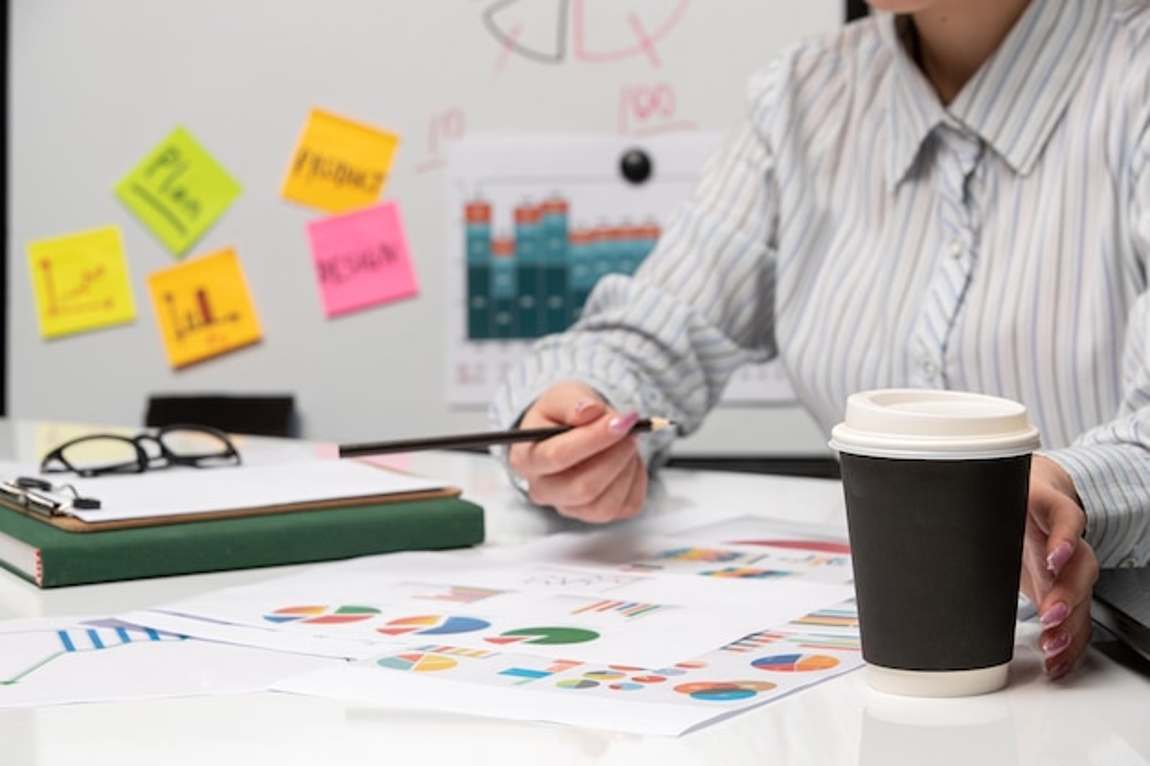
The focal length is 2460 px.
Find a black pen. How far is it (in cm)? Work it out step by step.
Location: (484, 439)
Endpoints: (340, 450), (671, 421)
Size in the image = √((671 - 340)² + (450 - 421)²) = 332 px
Actual size ≈ 17.8 cm
Distance from the camera = focal length · actual size / size in the image = 2460 · 17.8 / 332 = 131.9 cm
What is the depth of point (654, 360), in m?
1.600
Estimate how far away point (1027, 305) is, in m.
1.511
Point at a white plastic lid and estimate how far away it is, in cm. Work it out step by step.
Location: (934, 425)
Endpoints: (834, 427), (1037, 428)
Size in the image = √((1037 - 834)² + (428 - 427)²) = 203 px
Actual size ≈ 8.3 cm
Distance from the camera = focal length · actual size / size in the image = 2460 · 8.3 / 203 = 100.6 cm
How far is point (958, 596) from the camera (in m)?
1.016
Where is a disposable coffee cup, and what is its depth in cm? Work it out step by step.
Location: (937, 533)
Endpoints: (930, 390), (941, 695)
Size in the image = √((941 - 930)² + (695 - 390)²) = 305 px
Actual size ≈ 12.6 cm
Distance from the camera = focal length · actual size / size in the image = 2460 · 12.6 / 305 = 101.6 cm
